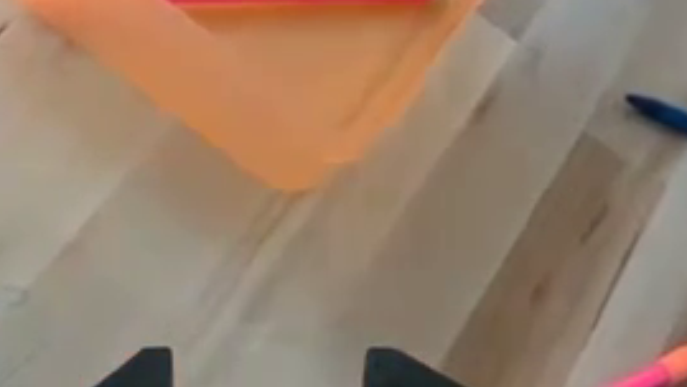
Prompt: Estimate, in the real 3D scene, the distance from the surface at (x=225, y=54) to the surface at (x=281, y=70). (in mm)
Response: roughly 84 mm

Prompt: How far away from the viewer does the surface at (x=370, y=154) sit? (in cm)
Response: roughly 34.6 cm

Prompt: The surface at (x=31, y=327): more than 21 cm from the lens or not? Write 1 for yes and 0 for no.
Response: 1

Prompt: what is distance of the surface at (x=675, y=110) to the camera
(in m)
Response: roughly 0.403 m

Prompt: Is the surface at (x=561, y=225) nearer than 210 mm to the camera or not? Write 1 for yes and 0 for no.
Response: 0

